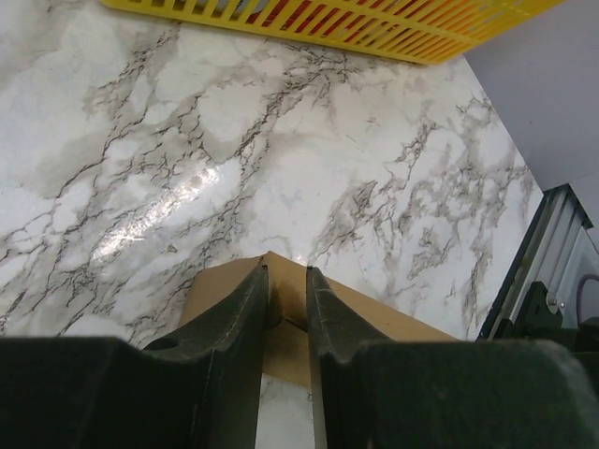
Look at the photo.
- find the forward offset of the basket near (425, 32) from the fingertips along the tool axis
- 0.292 m
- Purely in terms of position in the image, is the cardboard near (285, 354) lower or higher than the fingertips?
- lower
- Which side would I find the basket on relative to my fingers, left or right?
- right
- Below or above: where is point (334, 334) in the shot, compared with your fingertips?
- below
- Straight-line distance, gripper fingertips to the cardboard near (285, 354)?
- 0.038 m
